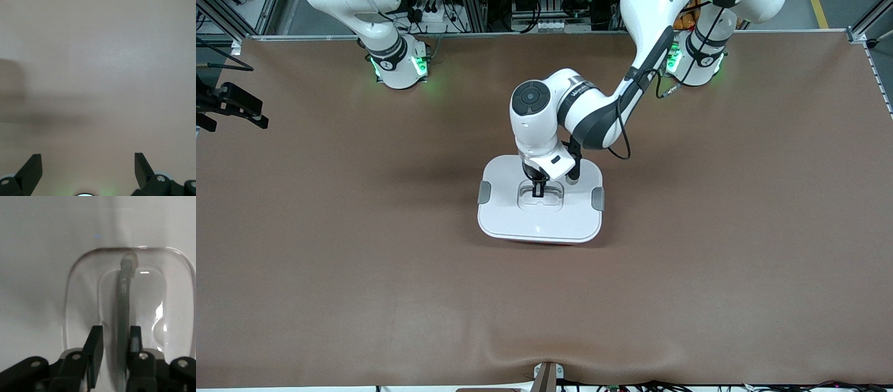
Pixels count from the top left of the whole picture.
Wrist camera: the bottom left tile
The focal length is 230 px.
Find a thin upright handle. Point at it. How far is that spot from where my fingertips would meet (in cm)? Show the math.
Where the fingertips would meet: at (116, 349), depth ≈ 16.4 cm
Thin upright handle: at (123, 296), depth ≈ 17.4 cm
Ahead = object depth - fingertip depth = 17.4 - 16.4 = 1.0 cm
Right of the fingertips ≈ 0.5 cm
Down from the fingertips ≈ -3.7 cm
Distance = √(ahead² + right² + down²) = √(1.0² + 0.5² + (-3.7)²) = 3.9 cm
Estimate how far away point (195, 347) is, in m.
0.20
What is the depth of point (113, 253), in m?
0.18
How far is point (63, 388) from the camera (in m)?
0.09
